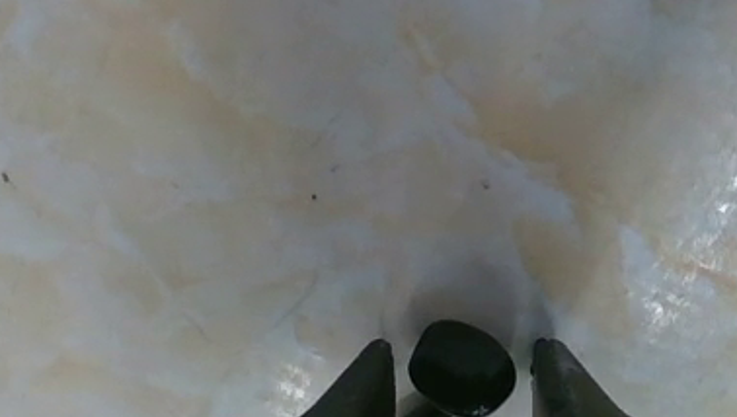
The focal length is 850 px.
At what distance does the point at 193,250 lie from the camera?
0.146 m

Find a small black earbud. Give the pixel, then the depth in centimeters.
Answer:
(463,367), 14.1 centimeters

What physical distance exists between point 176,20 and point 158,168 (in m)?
0.025

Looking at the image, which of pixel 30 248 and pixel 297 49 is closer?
pixel 297 49

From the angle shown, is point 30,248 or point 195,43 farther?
point 30,248

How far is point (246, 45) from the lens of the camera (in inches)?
5.03

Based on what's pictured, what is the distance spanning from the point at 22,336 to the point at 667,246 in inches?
4.58

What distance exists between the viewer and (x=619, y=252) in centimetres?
13.5

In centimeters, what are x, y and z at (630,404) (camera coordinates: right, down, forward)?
(4.8, 3.6, 14.9)

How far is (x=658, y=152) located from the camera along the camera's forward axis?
12.6cm

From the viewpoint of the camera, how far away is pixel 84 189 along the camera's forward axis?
5.64 inches

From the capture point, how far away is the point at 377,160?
0.133 meters

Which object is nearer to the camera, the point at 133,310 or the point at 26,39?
the point at 26,39

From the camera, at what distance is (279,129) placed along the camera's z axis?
0.133 metres

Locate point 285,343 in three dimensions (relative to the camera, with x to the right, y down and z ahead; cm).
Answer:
(-1.5, 2.4, 15.3)

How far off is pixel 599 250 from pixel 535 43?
3.6cm

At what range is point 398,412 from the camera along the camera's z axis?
0.509 feet

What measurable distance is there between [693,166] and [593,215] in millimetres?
17
